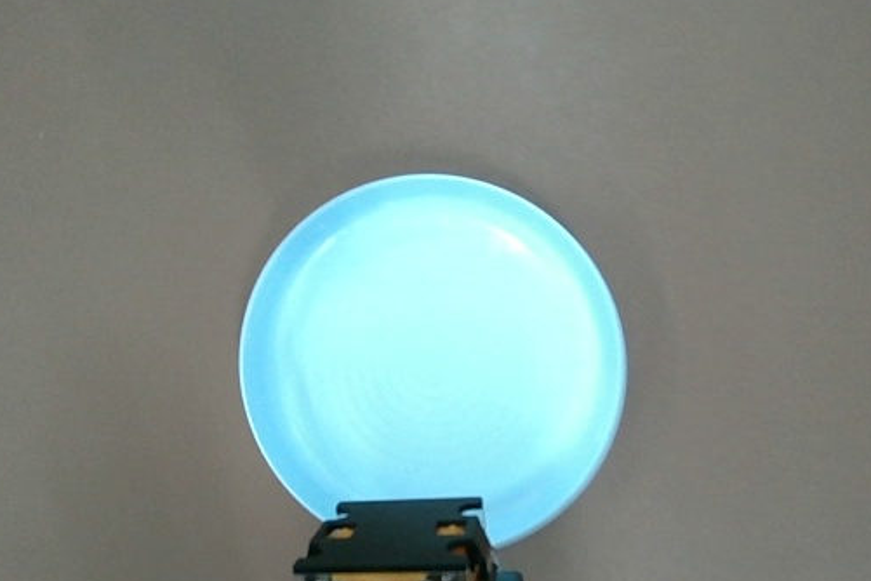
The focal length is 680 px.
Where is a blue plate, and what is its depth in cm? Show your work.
Position in the image: (433, 378)
Endpoints: (242, 325), (627, 383)
Apparent size = √((627 − 242)² + (383 − 325)²) = 389 px
Real size ≈ 18.9 cm
Distance from the camera = focal length × real size ÷ apparent size = 680 × 18.9 ÷ 389 = 33.0 cm
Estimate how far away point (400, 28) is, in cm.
32.1
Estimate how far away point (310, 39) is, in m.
0.324
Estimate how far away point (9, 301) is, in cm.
35.1
